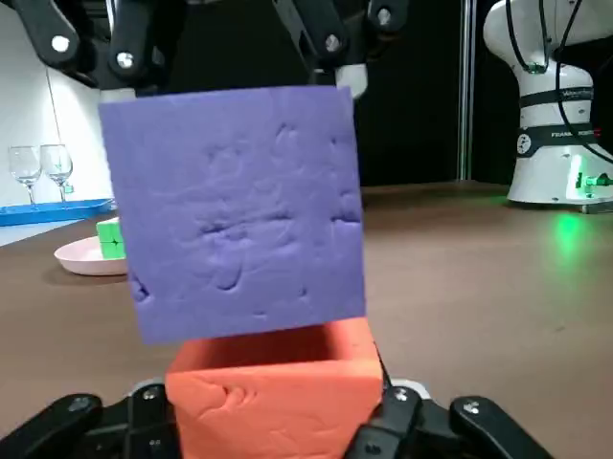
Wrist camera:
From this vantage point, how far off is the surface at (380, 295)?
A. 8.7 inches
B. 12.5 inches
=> B
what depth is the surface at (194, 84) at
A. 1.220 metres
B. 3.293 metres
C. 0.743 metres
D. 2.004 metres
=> A
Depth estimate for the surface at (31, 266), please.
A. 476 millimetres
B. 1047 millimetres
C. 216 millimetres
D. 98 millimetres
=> A
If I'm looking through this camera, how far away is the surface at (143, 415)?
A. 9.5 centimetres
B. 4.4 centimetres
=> A
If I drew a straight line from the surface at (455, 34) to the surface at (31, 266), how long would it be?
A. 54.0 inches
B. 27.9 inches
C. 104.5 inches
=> A
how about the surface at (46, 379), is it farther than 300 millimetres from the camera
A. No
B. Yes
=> A
